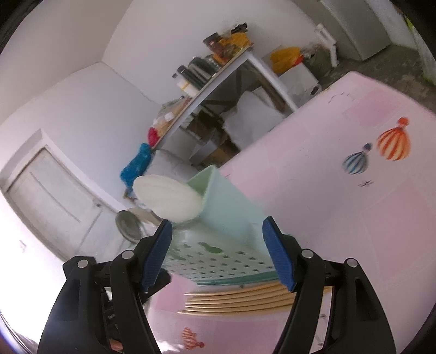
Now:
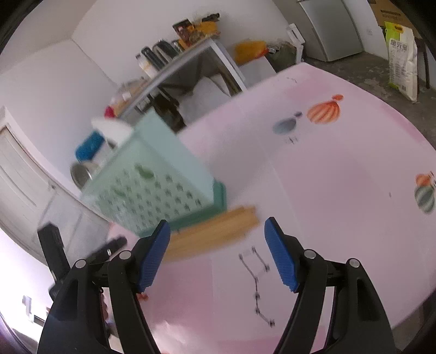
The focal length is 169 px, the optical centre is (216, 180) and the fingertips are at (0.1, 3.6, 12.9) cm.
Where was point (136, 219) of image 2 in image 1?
[194, 273]
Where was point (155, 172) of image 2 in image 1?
[224, 249]
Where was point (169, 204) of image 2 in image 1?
[236, 268]
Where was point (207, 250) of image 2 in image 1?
[273, 310]
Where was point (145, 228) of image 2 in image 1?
[204, 279]
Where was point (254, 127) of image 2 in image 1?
[321, 161]
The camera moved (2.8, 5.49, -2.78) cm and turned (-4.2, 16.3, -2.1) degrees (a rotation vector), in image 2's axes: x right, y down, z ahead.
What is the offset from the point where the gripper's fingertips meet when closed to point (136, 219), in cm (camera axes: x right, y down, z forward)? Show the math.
In image 1: (194, 273)
Lens distortion: too large to triangulate
Estimated depth ≈ 22.7 cm
Right of the camera ≈ -12.0 cm
Down from the camera ≈ 5.8 cm
Offset = (right, down, depth) - fingertips = (-12.0, 5.8, 22.7) - (0.1, 3.6, 12.9) = (-12.1, 2.2, 9.8) cm
Would the fingertips close on that exact spot? no
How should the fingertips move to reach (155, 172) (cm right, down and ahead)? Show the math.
In image 1: (224, 249)
Lens distortion: small
Without the rotation = (224, 249) rotated by (4.2, -16.3, 2.1) degrees = (173, 236)
Parallax in y = 236 - 172 = 64 px
Pixels from centre = 236 - 180 = 56 px
Depth = (focal length × move down - pixels from centre × move ahead) / parallax = (169 × 5.49 - 56 × (-2.78)) / 64 = (927.81 - (-155.68)) / 64 = 1083.49 / 64 = 16.9 cm
Right of the camera ≈ -6.4 cm
Down from the camera ≈ -0.8 cm
Offset = (right, down, depth) - fingertips = (-6.4, -0.8, 16.9) - (0.1, 3.6, 12.9) = (-6.5, -4.4, 4.0) cm
Would the fingertips close on that exact spot? no
